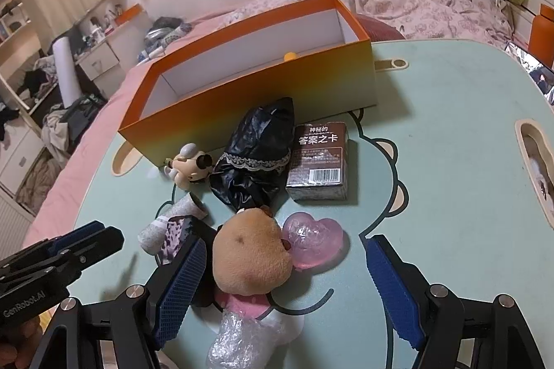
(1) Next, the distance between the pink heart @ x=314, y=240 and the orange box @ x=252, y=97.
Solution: ~11.7 cm
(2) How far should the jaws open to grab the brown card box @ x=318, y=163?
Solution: ~3.9 cm
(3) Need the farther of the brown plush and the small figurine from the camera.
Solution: The small figurine
